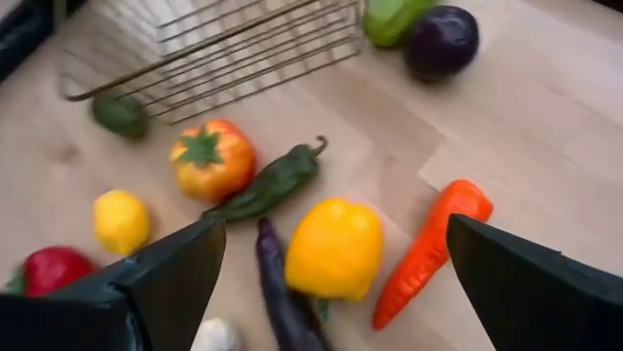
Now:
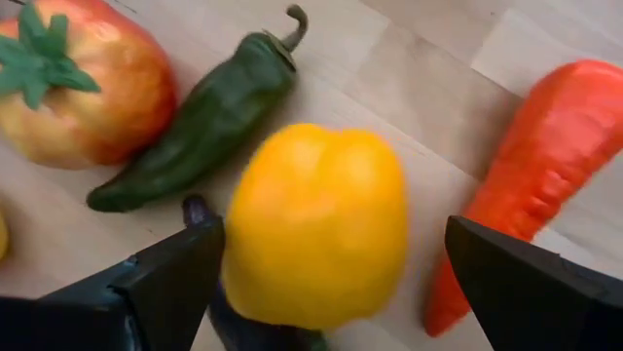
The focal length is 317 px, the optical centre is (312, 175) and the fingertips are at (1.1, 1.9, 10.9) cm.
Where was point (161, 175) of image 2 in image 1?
[241, 208]
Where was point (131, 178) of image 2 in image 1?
[225, 208]
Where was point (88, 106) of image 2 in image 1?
[217, 171]
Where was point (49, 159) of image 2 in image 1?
[191, 193]
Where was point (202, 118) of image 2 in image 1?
[266, 183]
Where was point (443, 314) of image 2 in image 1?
[383, 316]
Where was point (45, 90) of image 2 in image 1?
[204, 161]
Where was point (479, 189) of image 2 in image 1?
[413, 243]
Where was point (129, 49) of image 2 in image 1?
[240, 147]
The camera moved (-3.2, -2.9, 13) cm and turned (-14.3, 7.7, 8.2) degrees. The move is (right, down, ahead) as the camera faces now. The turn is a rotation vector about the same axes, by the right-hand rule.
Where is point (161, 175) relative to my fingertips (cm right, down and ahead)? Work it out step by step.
In image 1: (241, 208)
Lens distortion: small
Corrected for the turn = (241, 208) rotated by (14.3, -7.7, -8.2) degrees = (194, 142)
Parallax in x = 194 − 161 = 33 px
Pixels from centre = 194 − 312 = -118 px
Depth = (focal length × move right − pixels from centre × move ahead) ÷ parallax = (317 × (-3.2) − (-118) × 13) ÷ 33 = (-1014.4 − (-1534)) ÷ 33 = 519.6 ÷ 33 = 15.7 cm
Right of the camera = (x − centre x) × depth ÷ focal length = (161 − 312) × 15.7 ÷ 317 = -7.5 cm
Down from the camera = (y − centre y) × depth ÷ focal length = (175 − 175) × 15.7 ÷ 317 = 0.0 cm
From the fingertips = (right, down, depth) − fingertips = (-7.5, 0.0, 15.7) − (1.1, 1.9, 10.9) = (-8.6, -1.9, 4.8) cm
Would the fingertips close on that exact spot? no
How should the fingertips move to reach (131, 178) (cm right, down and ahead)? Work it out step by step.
In image 1: (225, 208)
Lens distortion: small
Corrected for the turn = (225, 208) rotated by (14.3, -7.7, -8.2) degrees = (177, 144)
Parallax in x = 177 − 131 = 46 px
Pixels from centre = 177 − 312 = -135 px
Depth = (focal length × move right − pixels from centre × move ahead) ÷ parallax = (317 × (-3.2) − (-135) × 13) ÷ 46 = (-1014.4 − (-1755)) ÷ 46 = 740.6 ÷ 46 = 16.1 cm
Right of the camera = (x − centre x) × depth ÷ focal length = (131 − 312) × 16.1 ÷ 317 = -9.2 cm
Down from the camera = (y − centre y) × depth ÷ focal length = (178 − 175) × 16.1 ÷ 317 = 0.2 cm
From the fingertips = (right, down, depth) − fingertips = (-9.2, 0.2, 16.1) − (1.1, 1.9, 10.9) = (-10.3, -1.7, 5.2) cm
Would the fingertips close on that exact spot? no
